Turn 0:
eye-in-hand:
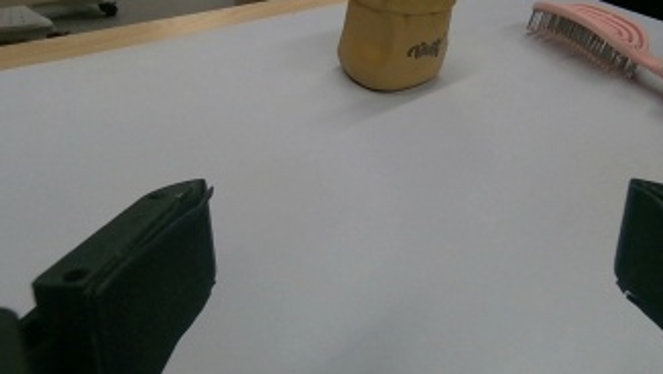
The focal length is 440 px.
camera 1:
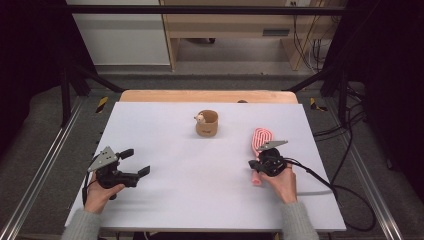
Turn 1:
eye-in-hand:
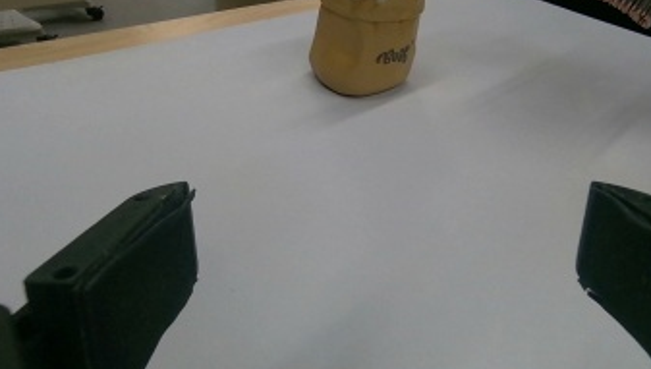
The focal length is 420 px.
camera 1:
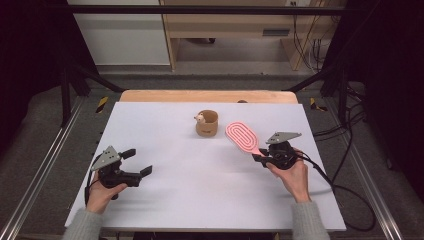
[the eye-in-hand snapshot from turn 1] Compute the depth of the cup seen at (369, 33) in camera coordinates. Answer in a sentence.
Measured from the camera, the cup seen at (369, 33) is 11.5 inches away.

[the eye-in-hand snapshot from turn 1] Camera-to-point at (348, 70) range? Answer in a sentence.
The point at (348, 70) appears at a camera distance of 12.1 inches.

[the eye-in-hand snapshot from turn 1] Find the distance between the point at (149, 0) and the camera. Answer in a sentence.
The picture puts the point at (149, 0) at a depth of 82.7 inches.

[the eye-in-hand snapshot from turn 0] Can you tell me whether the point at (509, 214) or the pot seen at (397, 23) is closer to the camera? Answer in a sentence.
Checking the point at (509, 214) against the pot seen at (397, 23), the one with less depth is the point at (509, 214).

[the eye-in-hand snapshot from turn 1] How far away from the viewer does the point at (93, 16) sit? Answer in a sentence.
The camera is separated from the point at (93, 16) by 73.8 inches.

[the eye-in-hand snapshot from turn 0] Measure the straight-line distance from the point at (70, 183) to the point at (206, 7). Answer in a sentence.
From the point at (70, 183) to the point at (206, 7) it is 81.4 inches.

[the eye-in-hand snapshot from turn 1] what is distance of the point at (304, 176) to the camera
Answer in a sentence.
Relative to the camera, the point at (304, 176) sits at a depth of 9.9 inches.

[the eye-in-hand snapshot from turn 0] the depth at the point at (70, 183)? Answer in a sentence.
The point at (70, 183) appears at a camera distance of 9.4 inches.

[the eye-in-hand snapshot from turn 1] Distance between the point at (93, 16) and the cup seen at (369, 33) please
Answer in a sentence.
Going straight from the point at (93, 16) to the cup seen at (369, 33) covers 79.3 inches.

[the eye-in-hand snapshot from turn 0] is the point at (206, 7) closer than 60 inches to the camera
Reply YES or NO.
NO.

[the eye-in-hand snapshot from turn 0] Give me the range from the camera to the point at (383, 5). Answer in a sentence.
The point at (383, 5) sits 11.3 inches from the camera.

